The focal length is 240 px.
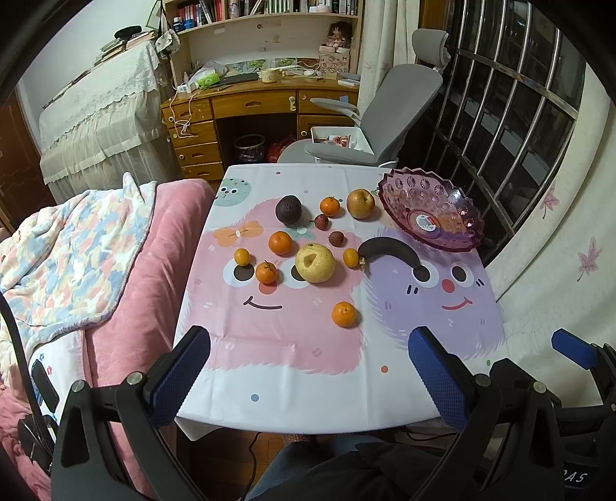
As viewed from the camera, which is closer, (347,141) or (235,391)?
(235,391)

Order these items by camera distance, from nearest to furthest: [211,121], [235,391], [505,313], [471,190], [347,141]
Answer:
[235,391] → [505,313] → [471,190] → [347,141] → [211,121]

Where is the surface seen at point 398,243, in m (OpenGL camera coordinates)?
(0.189, 0.036, -0.462)

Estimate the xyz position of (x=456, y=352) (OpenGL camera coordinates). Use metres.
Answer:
(0.280, -0.171, -0.355)

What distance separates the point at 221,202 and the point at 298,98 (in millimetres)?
916

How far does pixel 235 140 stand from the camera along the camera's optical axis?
5.122 ft

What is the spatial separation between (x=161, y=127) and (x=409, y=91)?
1464mm

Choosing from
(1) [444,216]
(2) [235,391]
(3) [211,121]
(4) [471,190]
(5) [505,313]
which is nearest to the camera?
(2) [235,391]

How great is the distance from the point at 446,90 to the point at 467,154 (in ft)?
1.016

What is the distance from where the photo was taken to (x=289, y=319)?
0.401 metres

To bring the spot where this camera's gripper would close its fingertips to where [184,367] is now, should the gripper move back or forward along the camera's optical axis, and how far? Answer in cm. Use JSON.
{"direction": "back", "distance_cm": 4.6}

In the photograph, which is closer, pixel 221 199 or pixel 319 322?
pixel 319 322

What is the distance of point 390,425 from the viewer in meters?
0.294

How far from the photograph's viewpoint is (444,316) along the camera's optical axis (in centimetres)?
39.8

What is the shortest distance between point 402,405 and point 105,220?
1.142m

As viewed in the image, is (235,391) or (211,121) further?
(211,121)

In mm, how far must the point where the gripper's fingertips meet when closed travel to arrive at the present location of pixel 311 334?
270

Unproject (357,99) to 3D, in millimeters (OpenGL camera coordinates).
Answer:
(279, 891, -1066)

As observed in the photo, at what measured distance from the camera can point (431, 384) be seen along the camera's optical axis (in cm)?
8.2

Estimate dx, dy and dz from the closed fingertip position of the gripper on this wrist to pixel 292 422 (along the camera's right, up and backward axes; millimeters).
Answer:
(-22, -212, -173)

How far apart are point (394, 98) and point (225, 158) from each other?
1.157 meters

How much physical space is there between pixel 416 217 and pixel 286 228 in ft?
1.053

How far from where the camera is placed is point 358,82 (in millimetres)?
1057

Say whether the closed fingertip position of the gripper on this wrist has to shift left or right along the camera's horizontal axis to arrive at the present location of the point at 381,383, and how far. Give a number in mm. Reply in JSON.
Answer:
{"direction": "right", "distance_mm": 123}

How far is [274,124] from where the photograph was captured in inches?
61.94

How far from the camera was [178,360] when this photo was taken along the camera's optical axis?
0.268ft

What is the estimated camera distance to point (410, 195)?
22.19 inches
